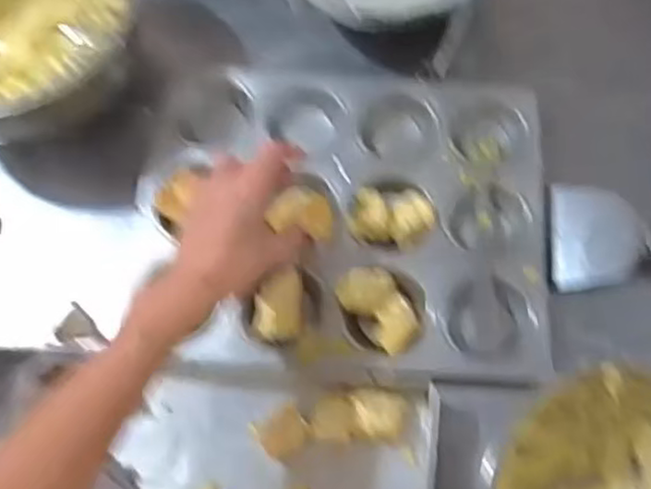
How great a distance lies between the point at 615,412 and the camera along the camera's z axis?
0.492 m

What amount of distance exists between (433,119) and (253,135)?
0.161 meters

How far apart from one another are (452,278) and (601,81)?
25.1 centimetres

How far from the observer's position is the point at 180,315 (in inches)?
15.93

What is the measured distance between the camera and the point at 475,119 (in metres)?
0.579

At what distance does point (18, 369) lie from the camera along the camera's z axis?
0.542 m

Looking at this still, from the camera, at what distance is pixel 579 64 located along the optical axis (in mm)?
610

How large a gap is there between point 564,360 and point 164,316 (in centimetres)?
30.6

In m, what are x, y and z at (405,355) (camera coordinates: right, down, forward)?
(0.064, 0.085, 0.524)

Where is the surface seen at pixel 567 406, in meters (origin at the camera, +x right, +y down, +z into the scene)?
(0.181, 0.120, 0.489)

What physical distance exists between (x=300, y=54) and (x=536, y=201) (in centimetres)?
27.4

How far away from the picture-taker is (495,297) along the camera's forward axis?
0.527 metres

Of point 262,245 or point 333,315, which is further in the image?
point 333,315

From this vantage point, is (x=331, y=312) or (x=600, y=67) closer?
(x=331, y=312)

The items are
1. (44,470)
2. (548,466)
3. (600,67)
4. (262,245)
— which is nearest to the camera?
(44,470)

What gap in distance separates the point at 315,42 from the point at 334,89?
5.9cm

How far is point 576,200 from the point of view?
1.837 ft

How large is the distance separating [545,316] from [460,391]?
8.9 centimetres

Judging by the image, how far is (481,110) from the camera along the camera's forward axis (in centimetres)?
57.9

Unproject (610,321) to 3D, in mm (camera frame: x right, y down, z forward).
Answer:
(230, 62, 519)

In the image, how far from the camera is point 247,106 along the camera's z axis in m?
0.593

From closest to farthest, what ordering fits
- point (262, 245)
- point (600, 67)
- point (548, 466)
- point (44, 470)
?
point (44, 470), point (262, 245), point (548, 466), point (600, 67)

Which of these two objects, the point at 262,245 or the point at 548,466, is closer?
the point at 262,245
